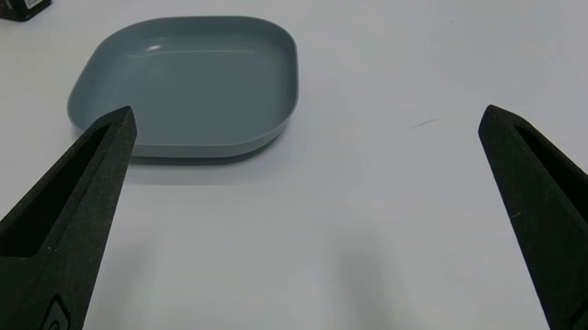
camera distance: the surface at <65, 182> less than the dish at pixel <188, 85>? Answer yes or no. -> yes
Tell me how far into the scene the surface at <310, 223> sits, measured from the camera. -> 22.4 cm
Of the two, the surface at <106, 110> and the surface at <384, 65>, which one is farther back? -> the surface at <384, 65>
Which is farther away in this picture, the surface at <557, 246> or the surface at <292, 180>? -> the surface at <292, 180>
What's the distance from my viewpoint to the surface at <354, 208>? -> 23.2 cm
